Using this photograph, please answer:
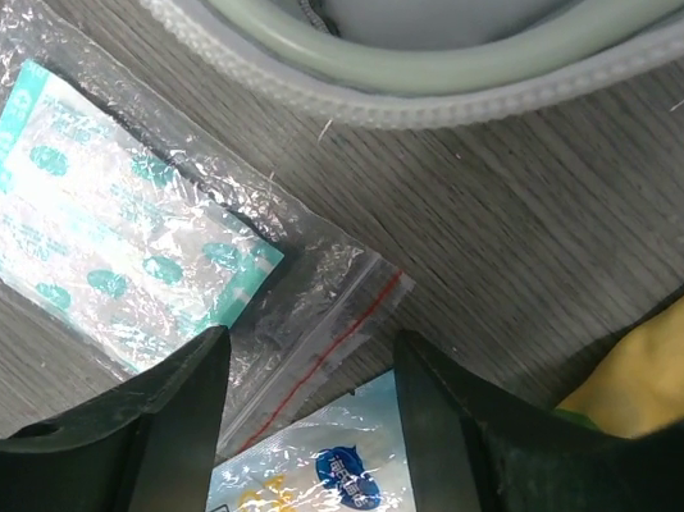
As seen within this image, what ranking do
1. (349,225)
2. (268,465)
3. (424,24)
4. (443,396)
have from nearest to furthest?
(443,396) < (424,24) < (349,225) < (268,465)

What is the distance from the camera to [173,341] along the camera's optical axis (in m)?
0.155

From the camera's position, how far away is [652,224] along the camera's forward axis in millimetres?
133

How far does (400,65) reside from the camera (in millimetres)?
53

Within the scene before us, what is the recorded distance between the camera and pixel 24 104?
0.140 metres

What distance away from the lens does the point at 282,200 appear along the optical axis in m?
0.141

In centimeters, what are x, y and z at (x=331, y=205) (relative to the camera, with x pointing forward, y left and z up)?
(14.1, 0.3, 1.4)

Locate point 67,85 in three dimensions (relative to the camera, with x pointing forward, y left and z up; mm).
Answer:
(137, 76, 47)

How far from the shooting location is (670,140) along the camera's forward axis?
0.127 meters

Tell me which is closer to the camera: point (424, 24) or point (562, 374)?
point (424, 24)

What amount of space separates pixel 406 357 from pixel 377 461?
45mm

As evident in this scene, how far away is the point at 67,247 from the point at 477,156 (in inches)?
4.82

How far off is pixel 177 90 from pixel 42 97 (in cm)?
3.9

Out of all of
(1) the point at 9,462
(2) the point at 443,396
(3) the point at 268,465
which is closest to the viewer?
(1) the point at 9,462

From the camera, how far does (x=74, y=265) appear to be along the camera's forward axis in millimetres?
151

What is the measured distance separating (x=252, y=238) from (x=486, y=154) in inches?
2.63

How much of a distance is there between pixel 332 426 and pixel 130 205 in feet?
0.300

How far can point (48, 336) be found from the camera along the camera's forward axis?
6.47 inches

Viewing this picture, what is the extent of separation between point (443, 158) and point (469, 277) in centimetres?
3.4

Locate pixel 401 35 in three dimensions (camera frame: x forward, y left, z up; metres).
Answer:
(0.121, -0.014, 0.052)

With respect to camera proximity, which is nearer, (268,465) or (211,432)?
(211,432)

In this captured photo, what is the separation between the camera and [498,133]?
0.431 feet
